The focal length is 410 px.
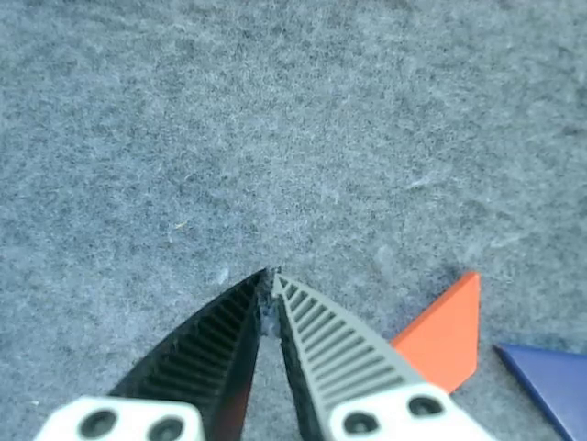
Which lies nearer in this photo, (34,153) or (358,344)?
(358,344)

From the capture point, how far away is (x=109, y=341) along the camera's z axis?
0.523 feet

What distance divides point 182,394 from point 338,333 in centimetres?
3.7

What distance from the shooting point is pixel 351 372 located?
3.31 inches

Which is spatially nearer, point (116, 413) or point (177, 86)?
point (116, 413)

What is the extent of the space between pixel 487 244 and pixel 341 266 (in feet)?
0.177

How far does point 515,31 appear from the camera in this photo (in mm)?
151

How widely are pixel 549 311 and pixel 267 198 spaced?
11.2cm

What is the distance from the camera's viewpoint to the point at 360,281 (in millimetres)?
155

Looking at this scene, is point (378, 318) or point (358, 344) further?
point (378, 318)

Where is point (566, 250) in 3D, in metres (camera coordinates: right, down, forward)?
(0.100, 0.011, 0.152)

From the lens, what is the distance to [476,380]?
154 mm

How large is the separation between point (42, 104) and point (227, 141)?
2.86 inches

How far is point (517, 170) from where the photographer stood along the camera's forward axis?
15.2 cm

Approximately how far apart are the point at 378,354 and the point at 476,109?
106 millimetres

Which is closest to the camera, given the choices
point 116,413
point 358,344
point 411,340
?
point 116,413

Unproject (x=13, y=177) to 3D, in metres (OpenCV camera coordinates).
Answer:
(-0.108, -0.017, 0.160)

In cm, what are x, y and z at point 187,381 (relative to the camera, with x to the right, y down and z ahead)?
(-2.1, 3.2, 8.4)

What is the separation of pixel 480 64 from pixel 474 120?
0.020 meters

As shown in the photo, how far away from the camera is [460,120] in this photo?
152mm

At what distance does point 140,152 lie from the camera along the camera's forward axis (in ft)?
0.518

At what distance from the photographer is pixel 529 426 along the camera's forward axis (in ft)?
0.503

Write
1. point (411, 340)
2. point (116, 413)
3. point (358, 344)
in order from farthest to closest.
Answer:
point (411, 340) → point (358, 344) → point (116, 413)
